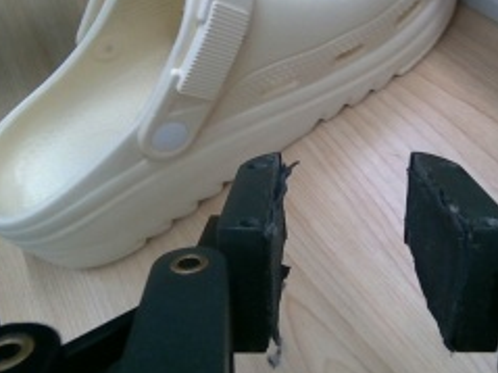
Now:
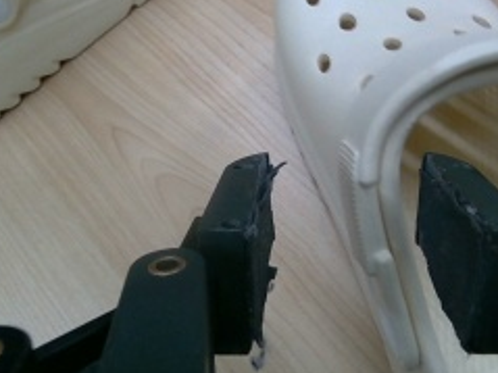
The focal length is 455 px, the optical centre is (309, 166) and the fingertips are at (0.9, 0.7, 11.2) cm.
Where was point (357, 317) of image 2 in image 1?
out of view
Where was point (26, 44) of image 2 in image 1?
[193, 169]
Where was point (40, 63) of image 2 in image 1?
[202, 187]
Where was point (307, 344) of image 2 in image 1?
out of view
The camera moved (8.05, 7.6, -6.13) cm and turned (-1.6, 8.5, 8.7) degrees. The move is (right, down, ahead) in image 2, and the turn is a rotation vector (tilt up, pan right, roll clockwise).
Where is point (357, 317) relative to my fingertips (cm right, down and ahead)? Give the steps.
Match in image 1: out of view, so can't triangulate
Depth by eye ≈ 19.0 cm
Right of the camera = (x − centre x) × depth / focal length = (357 − 309) × 19.0 / 455 = 2.0 cm
Down from the camera = (y − centre y) × depth / focal length = (317 − 166) × 19.0 / 455 = 6.3 cm
From the fingertips = (right, down, depth) − fingertips = (2.0, 6.3, 19.0) − (0.9, 0.7, 11.2) = (1.1, 5.6, 7.8) cm
Between the fingers? no
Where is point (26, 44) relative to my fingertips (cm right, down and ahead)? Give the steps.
Match in image 1: (193, 169)
Lens distortion: small
Corrected for the turn = (193, 169) rotated by (1.6, -8.5, -8.7) degrees = (119, 180)
Shift in y = 180 − 44 = 136 px
Pixels from centre = 180 − 166 = 14 px
Depth = (focal length × move down − pixels from centre × move ahead) / shift = (455 × 7.6 − 14 × (-6.13)) / 136 = (3458 − (-85.82)) / 136 = 3543.82 / 136 = 26.1 cm
Right of the camera ≈ -16.4 cm
Down from the camera ≈ -7.0 cm
From the fingertips = (right, down, depth) − fingertips = (-16.4, -7.0, 26.1) − (0.9, 0.7, 11.2) = (-17.3, -7.7, 14.9) cm
Between the fingers? no
